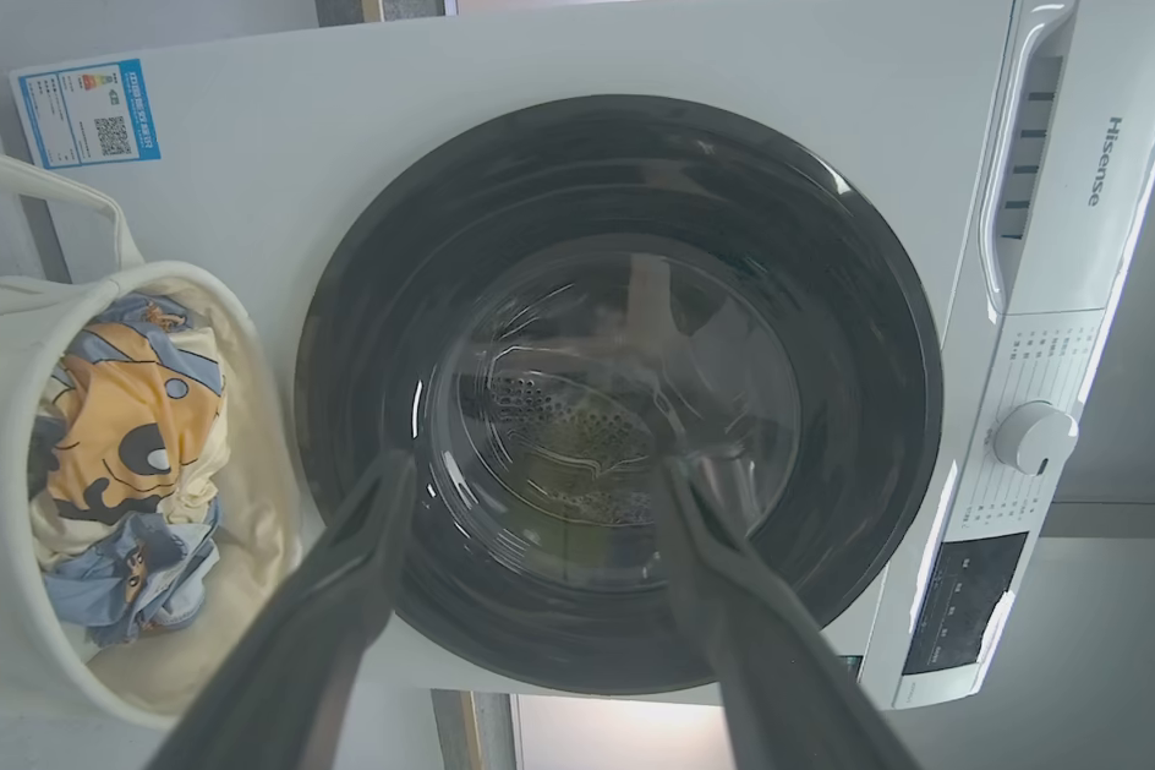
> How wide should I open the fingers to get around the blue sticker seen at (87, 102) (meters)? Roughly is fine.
about 0.07 m
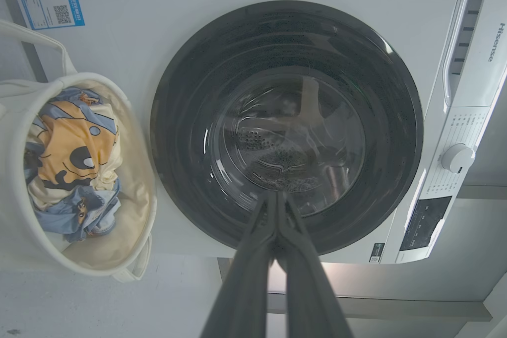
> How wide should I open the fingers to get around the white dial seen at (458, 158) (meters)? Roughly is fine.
about 0.06 m
